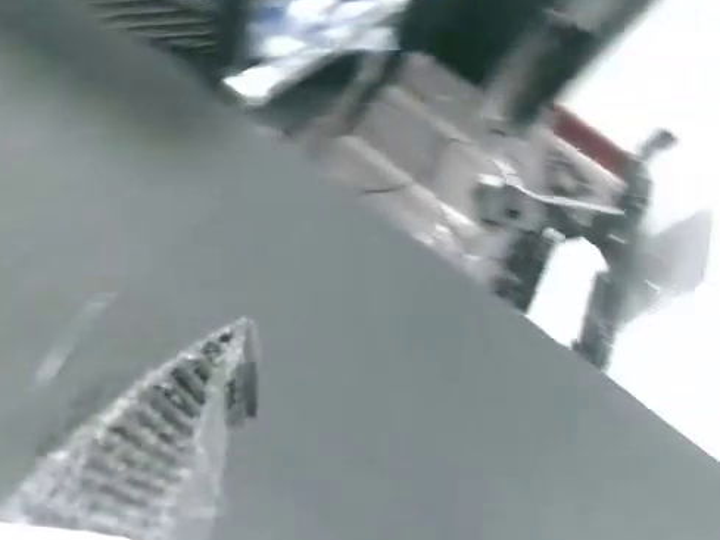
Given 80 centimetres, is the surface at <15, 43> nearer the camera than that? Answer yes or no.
yes
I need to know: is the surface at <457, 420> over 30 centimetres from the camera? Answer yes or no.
yes
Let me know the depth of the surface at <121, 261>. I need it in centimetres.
I'd say 38.4 centimetres.
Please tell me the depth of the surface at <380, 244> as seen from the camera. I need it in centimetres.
Looks like 46.3 centimetres.
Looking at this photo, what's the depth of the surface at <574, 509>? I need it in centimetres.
About 42.6 centimetres.
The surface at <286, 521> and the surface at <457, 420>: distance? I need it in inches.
Somewhere around 4.9 inches.
